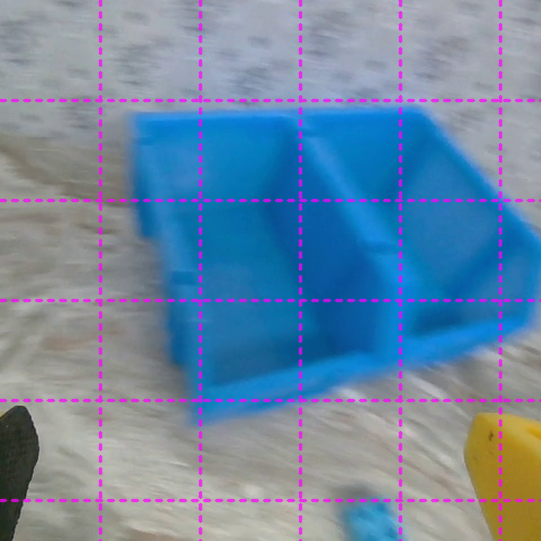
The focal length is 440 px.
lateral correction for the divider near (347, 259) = 79mm right.
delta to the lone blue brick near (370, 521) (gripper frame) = 86mm right, 211mm down, 128mm forward.
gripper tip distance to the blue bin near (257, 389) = 210mm.
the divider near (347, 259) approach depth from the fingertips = 245mm.
